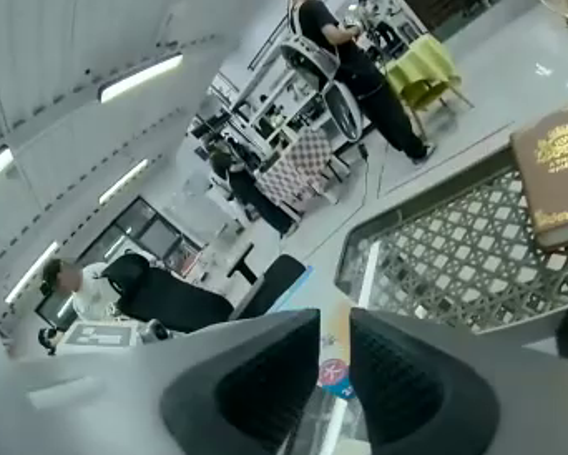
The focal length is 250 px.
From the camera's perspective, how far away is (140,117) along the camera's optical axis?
11.244 ft

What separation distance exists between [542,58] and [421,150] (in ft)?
4.196

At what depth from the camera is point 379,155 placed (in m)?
2.427

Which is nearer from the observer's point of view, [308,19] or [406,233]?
[406,233]

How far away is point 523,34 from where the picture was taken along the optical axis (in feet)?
4.238

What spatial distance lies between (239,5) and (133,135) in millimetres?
2591

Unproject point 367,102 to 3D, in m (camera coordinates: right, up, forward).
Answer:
(0.557, 0.857, 1.503)

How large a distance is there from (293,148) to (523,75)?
214.3 cm

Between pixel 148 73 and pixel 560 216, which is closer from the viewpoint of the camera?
pixel 560 216

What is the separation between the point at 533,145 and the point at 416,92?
2.030 meters

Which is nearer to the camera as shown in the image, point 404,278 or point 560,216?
point 560,216

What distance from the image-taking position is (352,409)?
13.79 inches

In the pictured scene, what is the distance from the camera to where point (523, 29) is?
4.315ft

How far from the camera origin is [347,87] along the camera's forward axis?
1.447 m

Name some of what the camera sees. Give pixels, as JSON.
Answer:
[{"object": "thin clear packet", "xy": [321, 419]}]

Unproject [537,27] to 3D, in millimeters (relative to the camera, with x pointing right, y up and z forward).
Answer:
(2362, 1864, 1139)

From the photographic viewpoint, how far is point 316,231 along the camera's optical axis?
2526 mm

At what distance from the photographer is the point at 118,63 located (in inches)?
86.22
